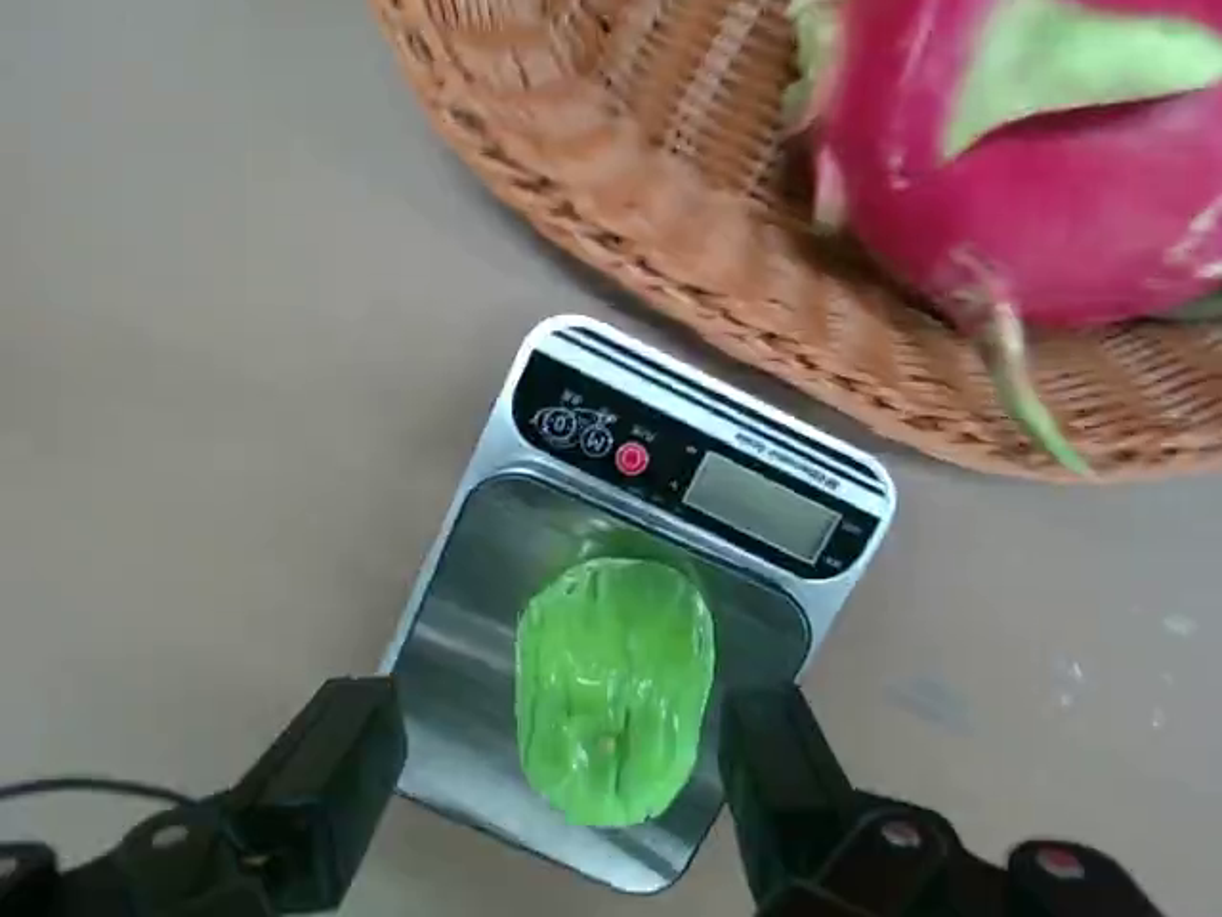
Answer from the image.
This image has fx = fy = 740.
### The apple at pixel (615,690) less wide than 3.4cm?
No.

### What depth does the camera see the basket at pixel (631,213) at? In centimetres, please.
21.4cm.

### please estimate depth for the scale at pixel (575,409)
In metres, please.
0.265m.

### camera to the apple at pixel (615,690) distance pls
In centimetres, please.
20.1cm.

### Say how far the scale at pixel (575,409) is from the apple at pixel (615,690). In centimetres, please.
10.4cm.

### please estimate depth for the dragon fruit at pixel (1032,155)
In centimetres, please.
15.1cm.

